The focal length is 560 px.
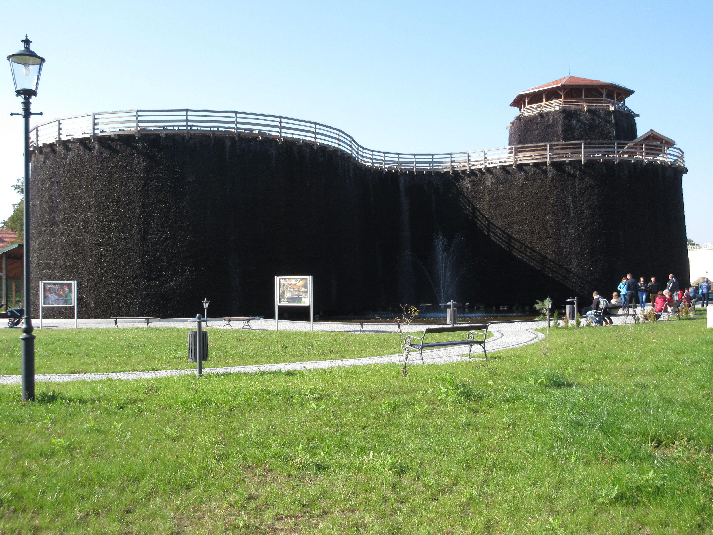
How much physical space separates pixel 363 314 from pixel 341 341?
16.3 metres

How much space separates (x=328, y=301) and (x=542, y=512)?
24.0m

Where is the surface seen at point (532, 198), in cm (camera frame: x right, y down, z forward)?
(1002, -393, 3181)

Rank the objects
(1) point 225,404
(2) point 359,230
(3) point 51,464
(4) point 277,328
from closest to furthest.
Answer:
(3) point 51,464 → (1) point 225,404 → (4) point 277,328 → (2) point 359,230

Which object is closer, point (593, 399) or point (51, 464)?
point (51, 464)

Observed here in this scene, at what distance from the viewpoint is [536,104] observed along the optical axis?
127 ft

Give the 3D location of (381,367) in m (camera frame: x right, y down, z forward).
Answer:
(0.47, 1.88, 10.53)

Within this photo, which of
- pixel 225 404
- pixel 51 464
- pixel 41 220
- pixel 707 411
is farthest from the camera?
pixel 41 220

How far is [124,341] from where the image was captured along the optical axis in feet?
49.3

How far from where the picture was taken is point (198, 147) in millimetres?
25375

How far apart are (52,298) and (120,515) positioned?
21.1 meters

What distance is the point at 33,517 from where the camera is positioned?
4.41m

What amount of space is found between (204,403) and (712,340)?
9.70 meters

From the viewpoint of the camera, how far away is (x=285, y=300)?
20.2 m

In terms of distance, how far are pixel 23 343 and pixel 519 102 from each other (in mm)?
38449

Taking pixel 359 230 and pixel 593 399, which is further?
pixel 359 230

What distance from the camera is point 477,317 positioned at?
27422mm

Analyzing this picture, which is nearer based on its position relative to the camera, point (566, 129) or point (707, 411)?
point (707, 411)

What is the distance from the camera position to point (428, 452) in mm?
5738

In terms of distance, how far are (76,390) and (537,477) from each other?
6611 mm

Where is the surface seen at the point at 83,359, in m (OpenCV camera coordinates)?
(-6.02, 2.01, 12.30)

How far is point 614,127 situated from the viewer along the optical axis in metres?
37.2

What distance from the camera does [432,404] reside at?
7488 millimetres
